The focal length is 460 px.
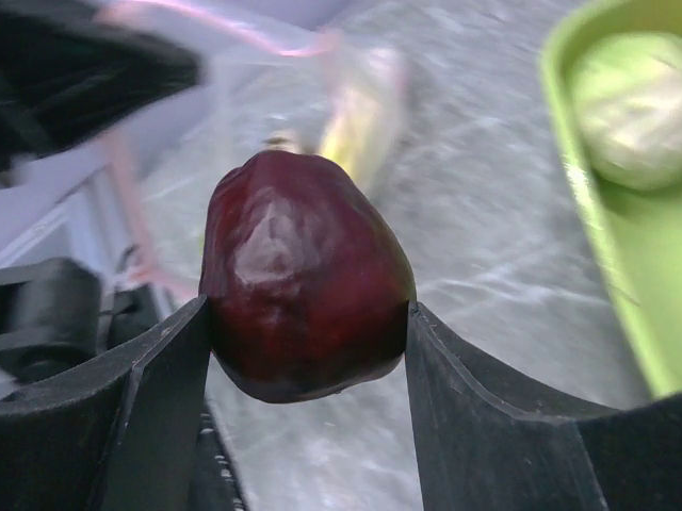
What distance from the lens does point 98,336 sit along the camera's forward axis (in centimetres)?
33.7

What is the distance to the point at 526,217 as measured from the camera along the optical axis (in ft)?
1.197

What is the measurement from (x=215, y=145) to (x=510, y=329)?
1.267 feet

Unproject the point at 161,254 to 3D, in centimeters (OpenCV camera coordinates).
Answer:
(-19.4, -0.1, 49.3)

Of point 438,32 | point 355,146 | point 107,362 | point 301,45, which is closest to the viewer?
point 107,362

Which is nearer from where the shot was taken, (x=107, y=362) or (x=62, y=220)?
(x=107, y=362)

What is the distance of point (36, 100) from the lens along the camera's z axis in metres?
0.190

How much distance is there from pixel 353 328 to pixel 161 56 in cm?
15.8

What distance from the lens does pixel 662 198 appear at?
1.085 feet

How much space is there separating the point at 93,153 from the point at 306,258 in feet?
1.841

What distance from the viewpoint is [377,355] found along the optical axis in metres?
0.138

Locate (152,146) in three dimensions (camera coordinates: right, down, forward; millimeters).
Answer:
(-250, -145, 603)

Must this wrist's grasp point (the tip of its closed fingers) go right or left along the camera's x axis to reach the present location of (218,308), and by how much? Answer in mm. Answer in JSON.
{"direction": "left", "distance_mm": 26}

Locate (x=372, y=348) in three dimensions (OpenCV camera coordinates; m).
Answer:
(0.009, 0.027, 0.136)

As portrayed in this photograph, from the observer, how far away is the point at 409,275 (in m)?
0.149

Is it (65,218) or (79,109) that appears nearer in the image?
(79,109)

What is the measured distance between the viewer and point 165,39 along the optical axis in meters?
0.209

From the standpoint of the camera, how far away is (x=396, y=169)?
43.0cm

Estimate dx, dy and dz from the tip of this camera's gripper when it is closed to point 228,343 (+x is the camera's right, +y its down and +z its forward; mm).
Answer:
(-22, 7, -16)

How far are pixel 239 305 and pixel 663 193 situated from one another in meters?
0.333

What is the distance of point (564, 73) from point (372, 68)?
20.8 cm

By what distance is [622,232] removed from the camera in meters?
0.329

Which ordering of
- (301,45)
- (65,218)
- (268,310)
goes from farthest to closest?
1. (65,218)
2. (301,45)
3. (268,310)

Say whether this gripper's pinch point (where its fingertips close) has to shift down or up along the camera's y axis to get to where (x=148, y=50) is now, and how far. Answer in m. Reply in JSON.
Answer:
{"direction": "up", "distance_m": 0.109}

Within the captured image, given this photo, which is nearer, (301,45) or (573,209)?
(301,45)

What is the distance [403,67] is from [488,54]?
0.084 m

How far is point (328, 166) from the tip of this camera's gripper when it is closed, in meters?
0.049
